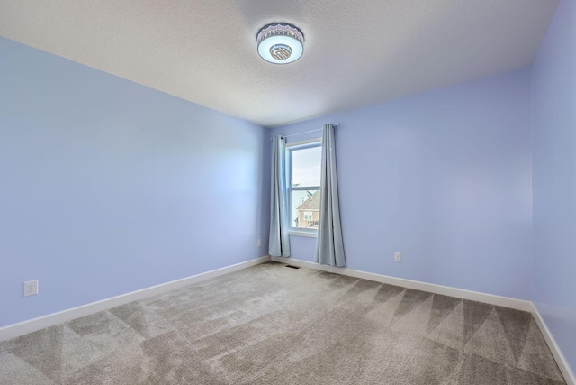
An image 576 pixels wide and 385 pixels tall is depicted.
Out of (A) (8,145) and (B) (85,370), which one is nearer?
(B) (85,370)

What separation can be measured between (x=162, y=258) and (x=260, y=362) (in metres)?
1.89

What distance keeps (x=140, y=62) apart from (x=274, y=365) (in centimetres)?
280

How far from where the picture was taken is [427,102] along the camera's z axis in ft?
9.62

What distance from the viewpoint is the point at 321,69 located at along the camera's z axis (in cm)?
241

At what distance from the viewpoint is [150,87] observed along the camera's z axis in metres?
2.82

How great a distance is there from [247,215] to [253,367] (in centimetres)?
263

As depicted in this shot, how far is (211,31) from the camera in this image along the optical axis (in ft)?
6.06

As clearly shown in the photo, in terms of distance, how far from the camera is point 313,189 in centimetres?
405

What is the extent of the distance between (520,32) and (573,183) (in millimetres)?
1303

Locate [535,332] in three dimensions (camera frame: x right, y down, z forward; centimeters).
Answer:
(202, 114, 196)

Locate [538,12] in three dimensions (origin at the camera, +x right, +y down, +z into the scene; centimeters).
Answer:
(174, -125, 167)

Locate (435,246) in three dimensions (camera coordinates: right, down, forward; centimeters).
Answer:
(173, 64, 283)

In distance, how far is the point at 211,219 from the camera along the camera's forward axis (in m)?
3.46

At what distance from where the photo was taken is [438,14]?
5.52 ft

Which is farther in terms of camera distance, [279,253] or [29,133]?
[279,253]

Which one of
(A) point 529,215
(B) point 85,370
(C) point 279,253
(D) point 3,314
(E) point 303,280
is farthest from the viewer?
(C) point 279,253

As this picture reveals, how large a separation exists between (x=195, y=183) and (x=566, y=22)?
3604 mm

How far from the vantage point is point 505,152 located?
245 centimetres

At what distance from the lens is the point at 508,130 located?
2.45m

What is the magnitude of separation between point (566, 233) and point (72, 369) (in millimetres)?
3222

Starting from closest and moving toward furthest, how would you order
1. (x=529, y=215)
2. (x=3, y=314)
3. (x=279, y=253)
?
(x=3, y=314), (x=529, y=215), (x=279, y=253)

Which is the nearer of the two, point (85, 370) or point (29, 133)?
point (85, 370)
